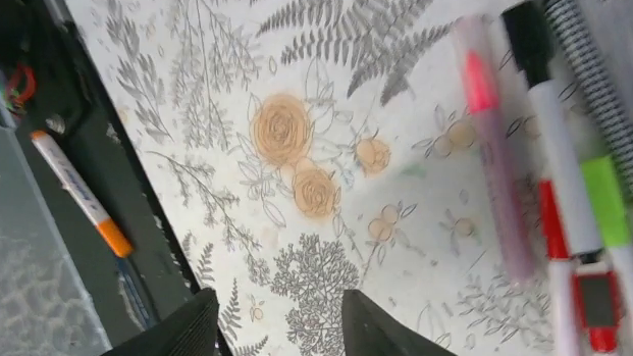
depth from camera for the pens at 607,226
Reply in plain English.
Somewhere near 6.7 in.
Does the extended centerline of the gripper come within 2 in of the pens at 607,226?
no
